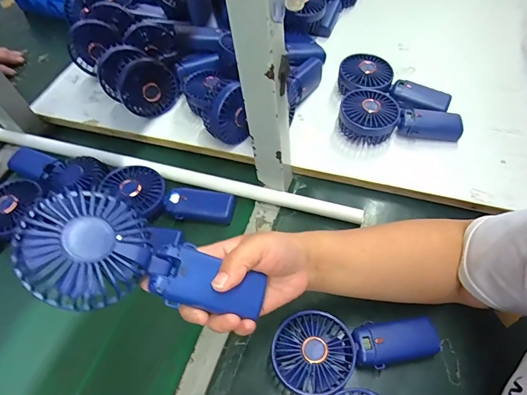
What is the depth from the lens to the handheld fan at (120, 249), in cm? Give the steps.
Edges: (13, 262), (266, 275)
True size across the line of sight ≈ 19.5 cm
Size in the image = √((266 - 13)² + (275 - 262)²) = 253 px
Focal length ≈ 370 px
Distance from the camera = focal length × true size / size in the image = 370 × 19.5 / 253 = 28.5 cm
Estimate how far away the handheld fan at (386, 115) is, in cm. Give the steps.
Edges: (339, 109), (461, 134)
True size across the line of sight ≈ 19.4 cm
Size in the image = √((461 - 339)² + (134 - 109)²) = 125 px
Distance from the camera = focal length × true size / size in the image = 370 × 19.4 / 125 = 57.4 cm
